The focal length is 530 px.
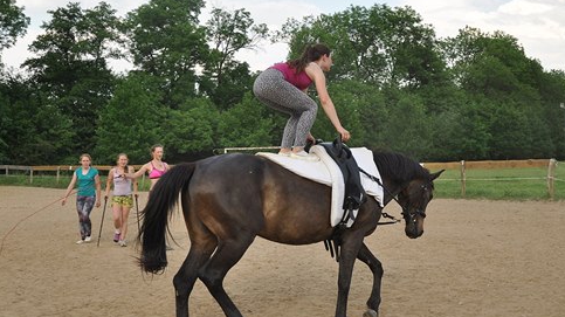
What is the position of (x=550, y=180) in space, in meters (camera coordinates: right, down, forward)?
(9.65, 0.80, 18.93)

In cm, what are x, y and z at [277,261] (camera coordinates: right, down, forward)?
(-8, 177, 908)

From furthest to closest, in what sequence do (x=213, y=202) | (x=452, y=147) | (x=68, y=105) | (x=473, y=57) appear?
1. (x=473, y=57)
2. (x=452, y=147)
3. (x=68, y=105)
4. (x=213, y=202)

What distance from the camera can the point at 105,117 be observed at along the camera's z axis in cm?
3735

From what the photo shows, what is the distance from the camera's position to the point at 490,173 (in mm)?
37092

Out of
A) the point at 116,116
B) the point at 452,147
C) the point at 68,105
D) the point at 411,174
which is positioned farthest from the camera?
the point at 452,147

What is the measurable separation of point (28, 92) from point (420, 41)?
3929 cm

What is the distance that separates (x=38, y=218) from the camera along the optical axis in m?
15.6

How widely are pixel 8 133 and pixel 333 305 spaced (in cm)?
3937

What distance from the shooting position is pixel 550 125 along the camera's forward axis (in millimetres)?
60741

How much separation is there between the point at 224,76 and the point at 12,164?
63.3 feet

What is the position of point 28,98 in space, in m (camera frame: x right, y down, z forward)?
(-20.68, -4.86, 43.61)

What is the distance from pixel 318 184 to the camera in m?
5.43

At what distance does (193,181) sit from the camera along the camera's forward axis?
512 cm

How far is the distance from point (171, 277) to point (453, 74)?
58.8m

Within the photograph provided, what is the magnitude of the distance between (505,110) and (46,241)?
55.3m

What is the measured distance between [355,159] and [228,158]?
1427 mm

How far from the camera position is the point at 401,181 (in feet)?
20.6

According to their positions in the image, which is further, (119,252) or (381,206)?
(119,252)

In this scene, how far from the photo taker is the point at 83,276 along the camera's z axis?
807cm

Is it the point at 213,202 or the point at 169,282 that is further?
the point at 169,282

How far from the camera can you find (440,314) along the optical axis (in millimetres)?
6035

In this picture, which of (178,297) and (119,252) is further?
(119,252)
